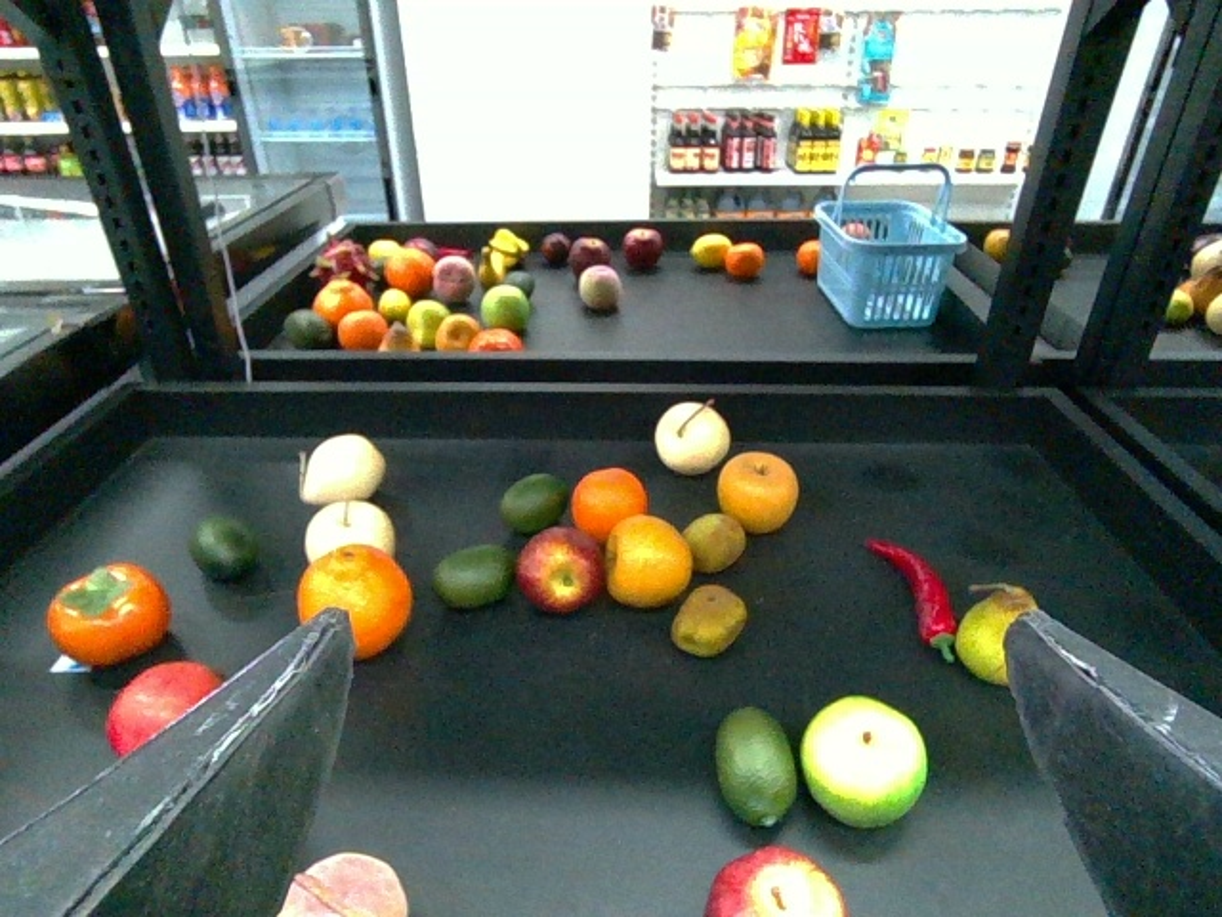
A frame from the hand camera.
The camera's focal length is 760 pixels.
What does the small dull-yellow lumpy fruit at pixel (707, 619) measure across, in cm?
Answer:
roughly 5.6 centimetres
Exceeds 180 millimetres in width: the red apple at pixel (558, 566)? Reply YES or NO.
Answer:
NO
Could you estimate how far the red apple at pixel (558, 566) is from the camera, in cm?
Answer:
roughly 69.4 centimetres
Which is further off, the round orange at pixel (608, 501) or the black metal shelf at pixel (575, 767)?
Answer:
the round orange
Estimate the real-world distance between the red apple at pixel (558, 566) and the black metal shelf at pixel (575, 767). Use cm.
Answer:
roughly 18.3 centimetres
